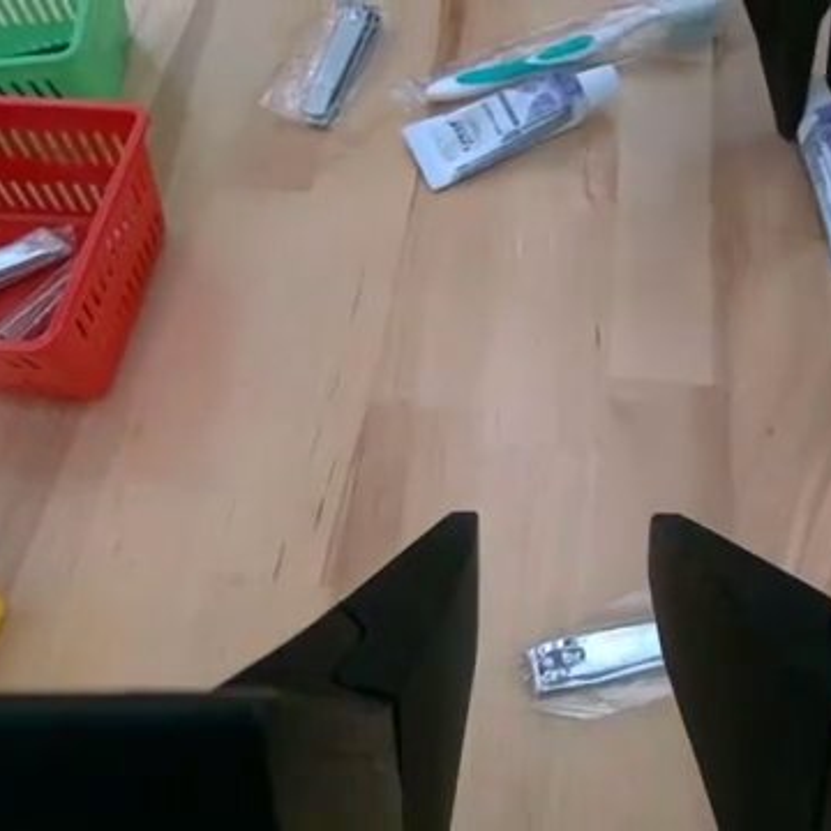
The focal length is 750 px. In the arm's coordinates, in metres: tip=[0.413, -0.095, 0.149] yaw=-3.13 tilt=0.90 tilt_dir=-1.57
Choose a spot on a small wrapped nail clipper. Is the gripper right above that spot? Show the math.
Small wrapped nail clipper: pixel (592, 661)
Spot straight below the gripper: (530, 727)
Error right in the picture ≈ 0.019 m
Error up in the picture ≈ 0.018 m
Picture right, in the arm's axes = (cos(yaw), sin(yaw)) = (cos(-3.13), sin(-3.13)) = (-1.000, -0.012)
Picture up, in the arm's axes = (-sin(yaw), cos(yaw)) = (0.012, -1.000)
Move = error right × picture right + error up × picture up = 0.019 × (-1.000, -0.012) + 0.018 × (0.012, -1.000) = (-0.019, -0.018) m
Target = tip + move = (0.413, -0.095) + (-0.019, -0.018) = (0.394, -0.113) m
Distance to move = √((-0.019)² + (-0.018)²) = 0.026 m
Lined up (within 0.02 m)? 0.026 ≥ 0.02, so no
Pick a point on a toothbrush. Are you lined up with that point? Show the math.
Toothbrush: pixel (564, 54)
Spot straight below the gripper: (530, 727)
Error right in the picture ≈ 0.022 m
Error up in the picture ≈ 0.303 m
Picture right, in the arm's axes = (cos(yaw), sin(yaw)) = (cos(-3.13), sin(-3.13)) = (-1.000, -0.012)
Picture up, in the arm's axes = (-sin(yaw), cos(yaw)) = (0.012, -1.000)
Move = error right × picture right + error up × picture up = 0.022 × (-1.000, -0.012) + 0.303 × (0.012, -1.000) = (-0.018, -0.303) m
Target = tip + move = (0.413, -0.095) + (-0.018, -0.303) = (0.395, -0.398) m
Distance to move = √((-0.018)² + (-0.303)²) = 0.304 m
Lined up (within 0.02 m)? 0.304 ≥ 0.02, so no
